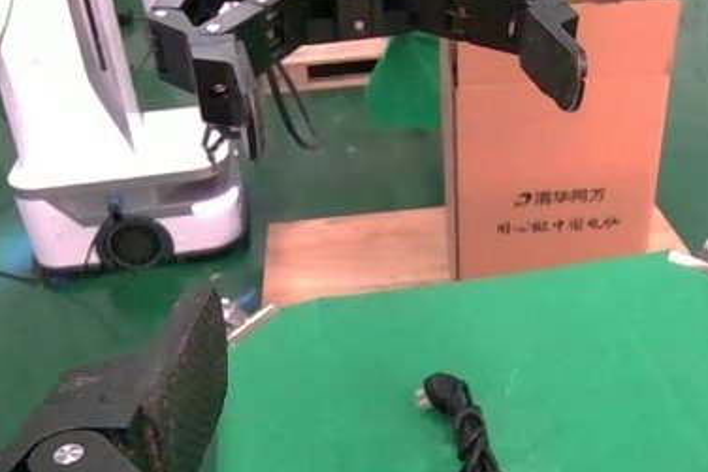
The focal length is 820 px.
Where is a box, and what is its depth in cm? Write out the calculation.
Position in the image: (548, 168)
Edges: (445, 121), (665, 112)
Size in the image = √((665 - 445)² + (121 - 112)²) = 220 px
Real size ≈ 40.0 cm
Distance from the camera = focal length × real size / size in the image = 820 × 40.0 / 220 = 149.1 cm
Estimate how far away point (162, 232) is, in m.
2.19
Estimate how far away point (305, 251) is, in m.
2.19
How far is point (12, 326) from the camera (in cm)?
208.6
